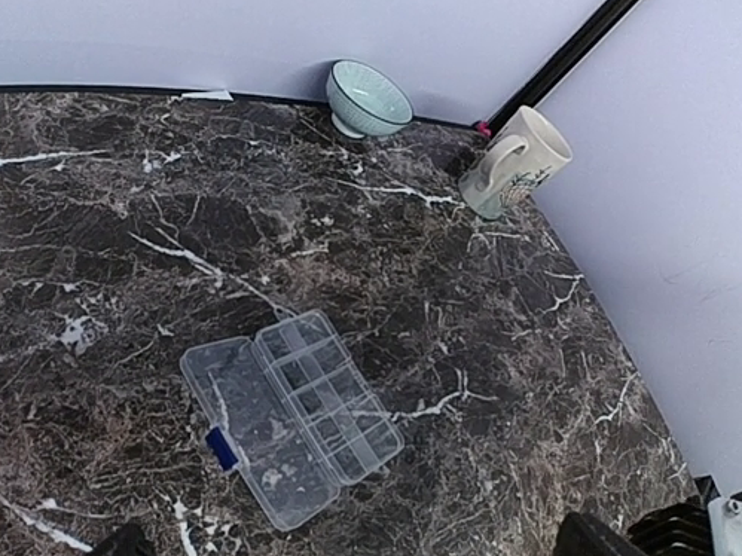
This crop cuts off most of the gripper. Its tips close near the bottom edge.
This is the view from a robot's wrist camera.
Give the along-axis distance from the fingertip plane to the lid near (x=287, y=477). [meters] 0.182m
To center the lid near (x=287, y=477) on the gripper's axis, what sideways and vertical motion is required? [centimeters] left: 4.4cm / down: 16.5cm
